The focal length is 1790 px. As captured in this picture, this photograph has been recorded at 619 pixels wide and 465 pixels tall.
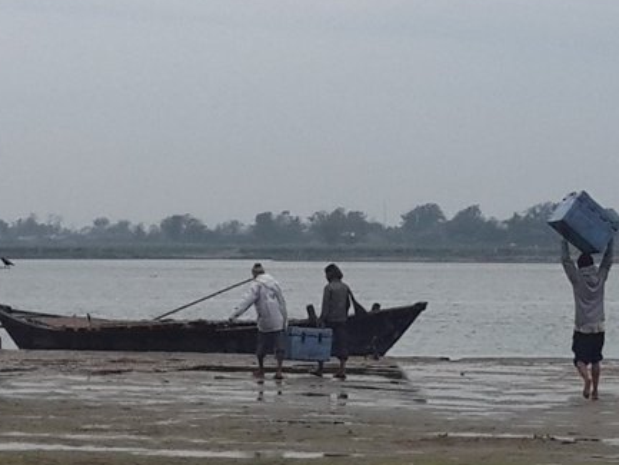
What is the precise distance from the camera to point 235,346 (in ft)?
122

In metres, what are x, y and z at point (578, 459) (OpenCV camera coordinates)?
(2.26, 1.92, 14.93)

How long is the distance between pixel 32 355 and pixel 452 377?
1041cm

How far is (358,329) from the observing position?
3566 cm

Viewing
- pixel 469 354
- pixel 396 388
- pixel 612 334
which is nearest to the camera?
pixel 396 388

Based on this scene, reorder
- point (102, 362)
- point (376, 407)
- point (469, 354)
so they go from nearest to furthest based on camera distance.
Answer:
point (376, 407)
point (102, 362)
point (469, 354)

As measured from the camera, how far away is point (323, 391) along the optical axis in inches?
974

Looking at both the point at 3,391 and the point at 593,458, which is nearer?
the point at 593,458

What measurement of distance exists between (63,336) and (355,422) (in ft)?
69.5

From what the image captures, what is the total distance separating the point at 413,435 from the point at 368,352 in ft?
60.5

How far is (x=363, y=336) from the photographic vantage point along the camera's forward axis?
3583 cm

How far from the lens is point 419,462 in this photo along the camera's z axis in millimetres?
14601

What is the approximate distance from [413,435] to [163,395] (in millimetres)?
6860

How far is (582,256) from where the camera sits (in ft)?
73.1

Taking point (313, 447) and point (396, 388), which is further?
point (396, 388)

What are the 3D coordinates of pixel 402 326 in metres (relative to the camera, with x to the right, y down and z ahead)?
(1.90, 1.93, 36.70)

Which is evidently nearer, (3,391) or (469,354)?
(3,391)

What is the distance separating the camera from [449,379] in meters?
27.9

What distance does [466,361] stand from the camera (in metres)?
33.9

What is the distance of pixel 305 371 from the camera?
97.4 feet

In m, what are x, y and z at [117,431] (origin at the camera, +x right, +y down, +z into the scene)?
(-1.92, 2.00, 18.24)

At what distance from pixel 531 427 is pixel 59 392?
316 inches

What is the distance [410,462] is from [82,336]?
2494 cm
